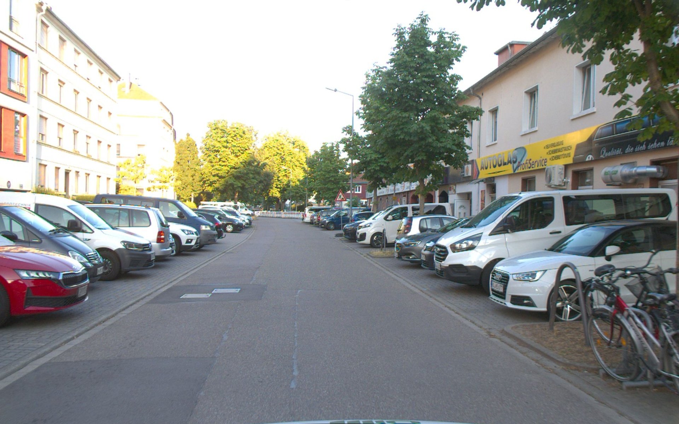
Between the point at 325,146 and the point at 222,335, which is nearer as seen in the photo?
the point at 222,335

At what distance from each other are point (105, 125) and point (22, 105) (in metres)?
18.6

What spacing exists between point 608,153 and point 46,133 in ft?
118

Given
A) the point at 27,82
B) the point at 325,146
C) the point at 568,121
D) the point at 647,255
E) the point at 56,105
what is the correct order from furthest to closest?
1. the point at 325,146
2. the point at 56,105
3. the point at 27,82
4. the point at 568,121
5. the point at 647,255

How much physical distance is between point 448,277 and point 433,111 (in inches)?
431

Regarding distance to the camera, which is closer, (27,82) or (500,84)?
(500,84)

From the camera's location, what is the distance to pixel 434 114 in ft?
65.6

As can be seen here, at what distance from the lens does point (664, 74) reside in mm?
8285

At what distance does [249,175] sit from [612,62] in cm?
4639

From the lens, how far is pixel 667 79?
7977mm

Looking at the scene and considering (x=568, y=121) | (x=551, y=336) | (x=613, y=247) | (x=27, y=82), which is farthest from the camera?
(x=27, y=82)

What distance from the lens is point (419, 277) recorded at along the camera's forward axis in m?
14.9

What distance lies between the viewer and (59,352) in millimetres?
6615

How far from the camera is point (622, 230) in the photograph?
8.80m

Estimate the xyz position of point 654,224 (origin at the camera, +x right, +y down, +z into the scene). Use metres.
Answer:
(4.80, 0.24, 8.85)

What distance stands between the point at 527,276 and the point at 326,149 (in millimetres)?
51678

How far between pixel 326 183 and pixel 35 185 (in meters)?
28.6

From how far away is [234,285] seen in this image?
1249cm

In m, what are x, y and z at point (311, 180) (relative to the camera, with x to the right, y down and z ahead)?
(-4.22, -3.40, 71.07)

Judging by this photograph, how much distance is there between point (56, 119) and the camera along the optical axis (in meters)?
40.6

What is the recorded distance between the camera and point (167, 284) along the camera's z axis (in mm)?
12758

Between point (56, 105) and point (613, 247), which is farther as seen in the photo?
point (56, 105)

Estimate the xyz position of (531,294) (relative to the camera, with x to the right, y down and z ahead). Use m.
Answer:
(2.76, 1.21, 8.45)
